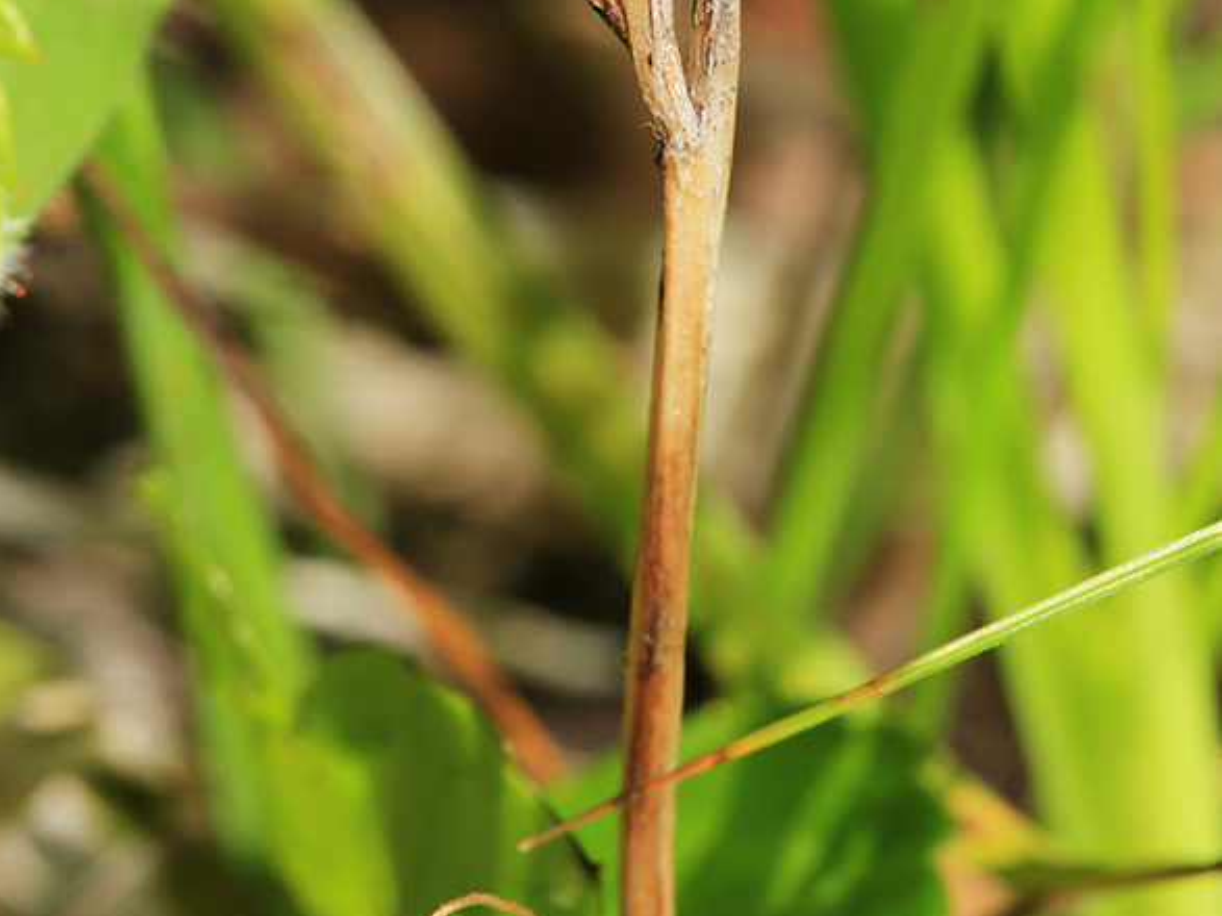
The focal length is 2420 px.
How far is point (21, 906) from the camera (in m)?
0.136
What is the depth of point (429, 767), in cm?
9.0
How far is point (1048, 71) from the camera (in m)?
0.103
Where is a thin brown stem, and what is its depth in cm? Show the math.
Pixel: (327, 502)
Edges: (84, 171), (552, 777)
Size in the image = sqrt((552 - 84)^2 + (777 - 171)^2) = 766 px
Real size: about 3.4 cm
Depth = focal length * real size / size in the image = 2420 * 3.4 / 766 = 10.7 cm
